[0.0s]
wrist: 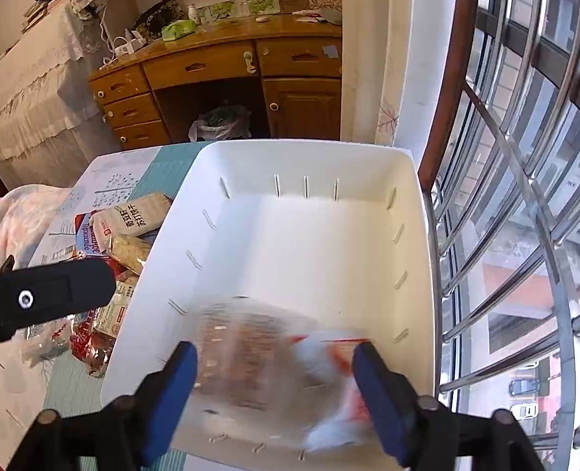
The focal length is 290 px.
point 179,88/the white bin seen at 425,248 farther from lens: point 179,88
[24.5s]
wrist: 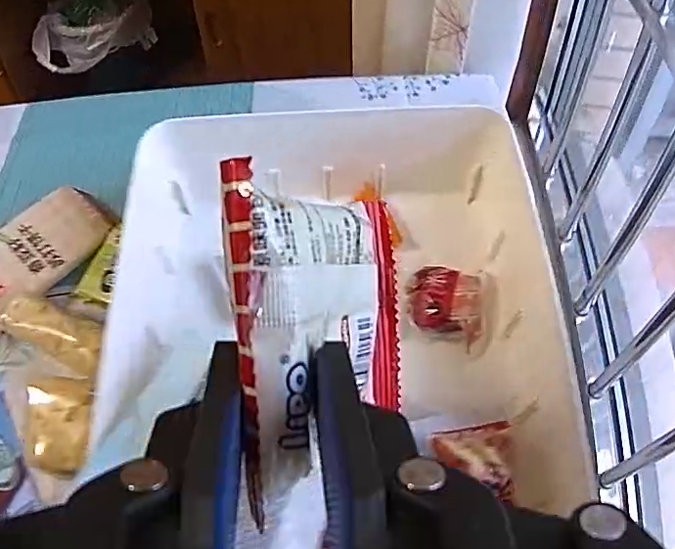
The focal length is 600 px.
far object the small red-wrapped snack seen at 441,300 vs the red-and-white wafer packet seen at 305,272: small red-wrapped snack
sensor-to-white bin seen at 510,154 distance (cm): 36.7
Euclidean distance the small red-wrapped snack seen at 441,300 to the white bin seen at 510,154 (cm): 10.3
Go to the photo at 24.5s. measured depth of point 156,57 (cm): 140.3
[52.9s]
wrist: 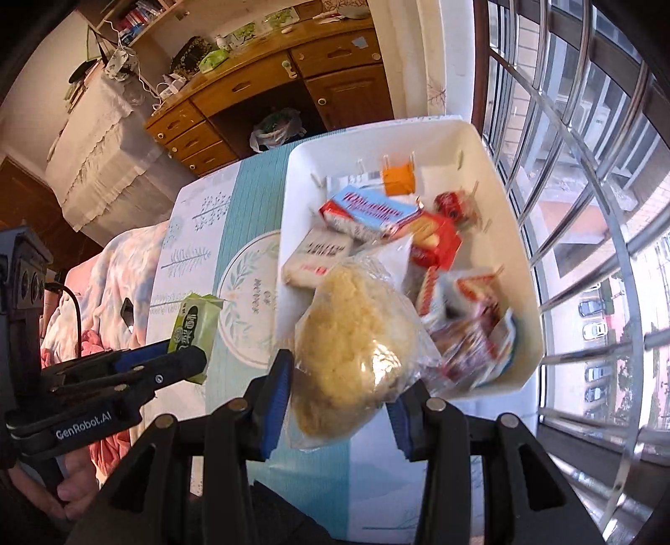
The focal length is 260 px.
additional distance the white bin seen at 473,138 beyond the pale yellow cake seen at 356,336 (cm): 15.3
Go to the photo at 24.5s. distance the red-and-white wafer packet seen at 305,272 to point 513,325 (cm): 28.8
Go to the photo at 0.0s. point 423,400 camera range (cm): 7.1
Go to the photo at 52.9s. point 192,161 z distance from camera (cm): 113.2
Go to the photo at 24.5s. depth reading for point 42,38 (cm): 123.7
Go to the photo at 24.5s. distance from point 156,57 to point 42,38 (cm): 30.1
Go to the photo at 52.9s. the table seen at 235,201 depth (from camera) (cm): 43.6
